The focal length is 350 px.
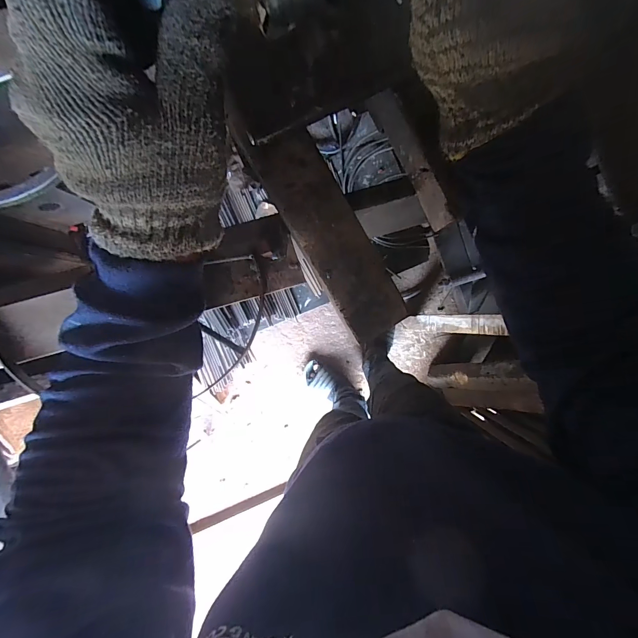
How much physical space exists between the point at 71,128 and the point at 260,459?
131.1 centimetres

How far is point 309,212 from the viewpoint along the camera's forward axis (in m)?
0.271

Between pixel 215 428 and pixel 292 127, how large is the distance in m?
1.213

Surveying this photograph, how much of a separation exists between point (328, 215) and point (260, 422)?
1148 mm

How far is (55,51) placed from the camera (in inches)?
5.40

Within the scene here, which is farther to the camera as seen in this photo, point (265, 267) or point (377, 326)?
point (265, 267)

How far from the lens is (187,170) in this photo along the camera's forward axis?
18.2cm

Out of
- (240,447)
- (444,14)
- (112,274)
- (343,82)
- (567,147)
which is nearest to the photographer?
(444,14)

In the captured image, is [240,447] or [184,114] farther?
[240,447]

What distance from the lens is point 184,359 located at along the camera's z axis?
24.2cm

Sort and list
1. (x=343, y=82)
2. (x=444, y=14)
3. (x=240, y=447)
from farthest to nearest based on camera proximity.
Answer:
1. (x=240, y=447)
2. (x=343, y=82)
3. (x=444, y=14)

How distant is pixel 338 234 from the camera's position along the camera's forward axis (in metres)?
0.272

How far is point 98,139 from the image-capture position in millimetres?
158

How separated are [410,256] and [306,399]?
0.665 meters

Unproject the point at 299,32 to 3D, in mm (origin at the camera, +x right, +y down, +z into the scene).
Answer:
(-13, -201, 256)

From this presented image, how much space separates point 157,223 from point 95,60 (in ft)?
0.231

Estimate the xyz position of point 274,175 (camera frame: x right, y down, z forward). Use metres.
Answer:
(-0.033, -0.109, 0.273)

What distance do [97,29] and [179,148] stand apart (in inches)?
1.86

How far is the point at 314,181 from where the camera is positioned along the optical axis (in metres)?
0.270

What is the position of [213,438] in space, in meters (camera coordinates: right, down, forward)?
(-0.381, 0.437, 1.280)

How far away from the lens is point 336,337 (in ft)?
4.202

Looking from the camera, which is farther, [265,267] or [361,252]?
[265,267]

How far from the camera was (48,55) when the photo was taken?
0.451 ft
